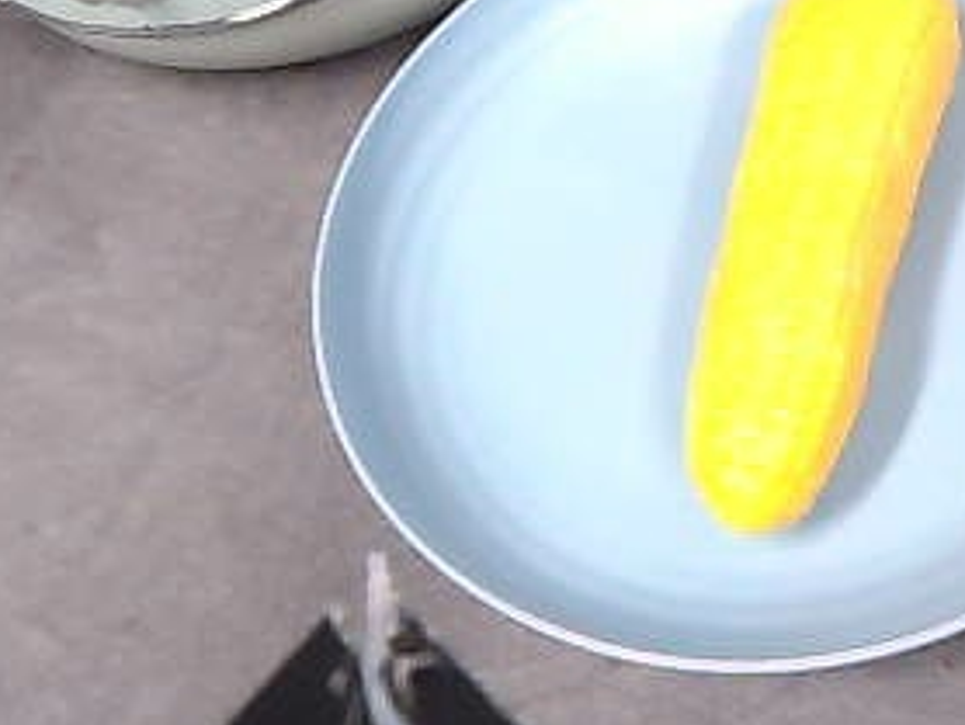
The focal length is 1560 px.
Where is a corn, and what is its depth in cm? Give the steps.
Position in the image: (817, 237)
Endpoints: (726, 220), (896, 269)
Apparent size = √((896 − 726)² + (269 − 220)²) = 177 px
Real size ≈ 3.6 cm
Depth = focal length × real size ÷ apparent size = 1560 × 3.6 ÷ 177 = 31.7 cm
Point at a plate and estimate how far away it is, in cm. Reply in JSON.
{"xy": [518, 286], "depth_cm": 37.8}
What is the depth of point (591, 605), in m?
0.328
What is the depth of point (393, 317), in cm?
38.0
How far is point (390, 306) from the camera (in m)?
0.382
